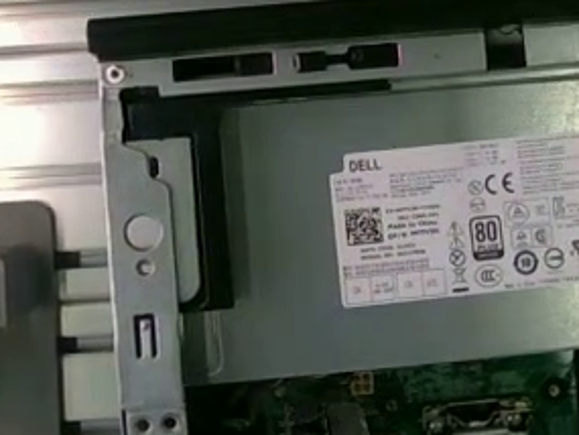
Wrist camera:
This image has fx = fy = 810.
Question: The surface at (11, 383) vs the surface at (293, 377), which is nearer the lens?
Answer: surface at (293, 377)

Question: What's the range from the camera to the surface at (421, 204) (cm)? Leave out the unit.
Answer: 22.5

Question: camera to the surface at (187, 228) distance pls
Use cm. Leave out the unit.
Answer: 21.1

Question: Would the surface at (7, 183) be farther from the viewpoint than the surface at (124, 25)? Reply YES or NO.
Answer: YES

Question: Camera-to-surface at (220, 362) range (cm)? Leave out the unit.
Answer: 22.7

